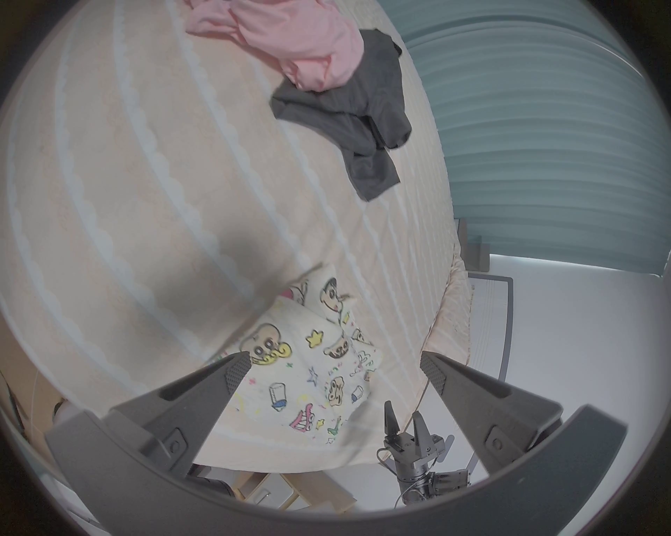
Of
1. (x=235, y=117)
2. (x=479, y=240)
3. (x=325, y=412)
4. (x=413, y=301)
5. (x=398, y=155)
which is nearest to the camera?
(x=235, y=117)

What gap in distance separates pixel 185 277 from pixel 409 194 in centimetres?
51.4

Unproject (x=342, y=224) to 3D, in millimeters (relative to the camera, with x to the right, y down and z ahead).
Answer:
(12, -68, 276)

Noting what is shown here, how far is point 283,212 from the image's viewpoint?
0.204m

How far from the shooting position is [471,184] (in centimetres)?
108.3

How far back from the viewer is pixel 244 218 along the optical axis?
17.2 centimetres

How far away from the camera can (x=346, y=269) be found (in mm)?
293

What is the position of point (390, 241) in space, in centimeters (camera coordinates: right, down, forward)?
(12.2, -6.0, 39.1)

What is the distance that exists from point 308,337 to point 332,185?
0.693 feet

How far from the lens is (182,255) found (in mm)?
132

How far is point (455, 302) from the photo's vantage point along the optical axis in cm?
84.8

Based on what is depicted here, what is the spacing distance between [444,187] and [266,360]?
3.460ft

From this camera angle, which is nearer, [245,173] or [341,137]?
[245,173]

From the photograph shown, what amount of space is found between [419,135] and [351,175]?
1.664 ft

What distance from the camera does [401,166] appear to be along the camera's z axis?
1.369 feet

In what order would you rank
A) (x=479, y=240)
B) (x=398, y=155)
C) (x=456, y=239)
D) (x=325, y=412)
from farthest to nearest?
1. (x=479, y=240)
2. (x=456, y=239)
3. (x=398, y=155)
4. (x=325, y=412)

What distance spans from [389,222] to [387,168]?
4.54 inches

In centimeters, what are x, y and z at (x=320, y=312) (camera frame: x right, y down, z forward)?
(-1.6, 5.0, 19.9)

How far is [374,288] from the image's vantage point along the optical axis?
14.26 inches

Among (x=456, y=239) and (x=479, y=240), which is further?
(x=479, y=240)

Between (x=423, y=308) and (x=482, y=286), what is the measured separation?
0.952 meters

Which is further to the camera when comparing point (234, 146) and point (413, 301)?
point (413, 301)

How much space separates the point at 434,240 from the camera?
2.227 ft
